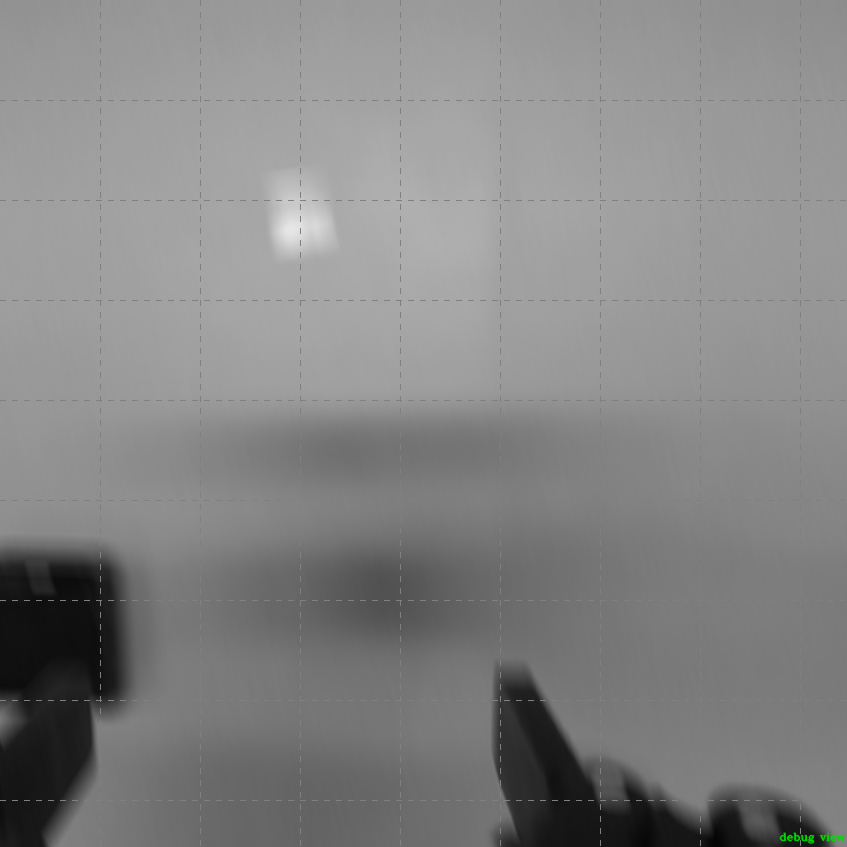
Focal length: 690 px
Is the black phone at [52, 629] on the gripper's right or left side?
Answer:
left
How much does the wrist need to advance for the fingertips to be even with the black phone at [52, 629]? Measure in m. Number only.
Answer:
0.192
